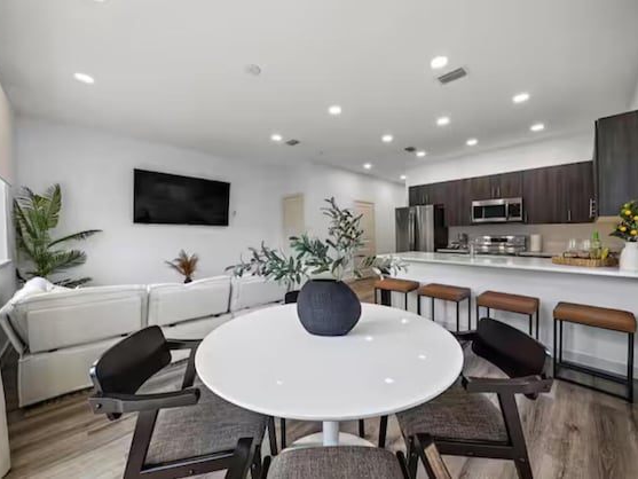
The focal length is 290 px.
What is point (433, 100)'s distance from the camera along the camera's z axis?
3.23m

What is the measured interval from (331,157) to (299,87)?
2805mm

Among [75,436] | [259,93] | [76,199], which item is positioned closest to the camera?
[75,436]

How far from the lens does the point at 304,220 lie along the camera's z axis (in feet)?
21.2

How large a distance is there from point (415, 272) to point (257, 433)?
124 inches

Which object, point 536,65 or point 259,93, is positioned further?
point 259,93

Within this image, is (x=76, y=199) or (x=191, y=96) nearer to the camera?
(x=191, y=96)

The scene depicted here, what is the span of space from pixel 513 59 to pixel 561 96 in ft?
3.89

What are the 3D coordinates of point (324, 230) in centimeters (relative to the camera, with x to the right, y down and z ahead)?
(15, -19, 659)

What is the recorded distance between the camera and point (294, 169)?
674 cm

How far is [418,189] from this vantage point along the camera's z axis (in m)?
6.03

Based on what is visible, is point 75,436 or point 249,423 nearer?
point 249,423

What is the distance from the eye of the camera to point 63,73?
2889mm

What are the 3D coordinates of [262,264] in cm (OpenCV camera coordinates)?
(-27, 12, 145)

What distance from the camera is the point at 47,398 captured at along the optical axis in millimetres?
2239

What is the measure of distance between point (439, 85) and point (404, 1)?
1218 millimetres

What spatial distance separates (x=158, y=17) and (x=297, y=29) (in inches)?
37.7

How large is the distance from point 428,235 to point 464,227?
758 millimetres

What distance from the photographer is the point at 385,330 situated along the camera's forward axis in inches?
57.2

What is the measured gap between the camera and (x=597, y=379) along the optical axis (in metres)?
2.35

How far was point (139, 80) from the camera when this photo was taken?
2.97 metres

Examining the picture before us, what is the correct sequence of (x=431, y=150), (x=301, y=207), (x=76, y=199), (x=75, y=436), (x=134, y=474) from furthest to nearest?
(x=301, y=207) > (x=431, y=150) > (x=76, y=199) > (x=75, y=436) > (x=134, y=474)

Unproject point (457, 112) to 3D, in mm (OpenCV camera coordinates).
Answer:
(1717, -1559, 3548)
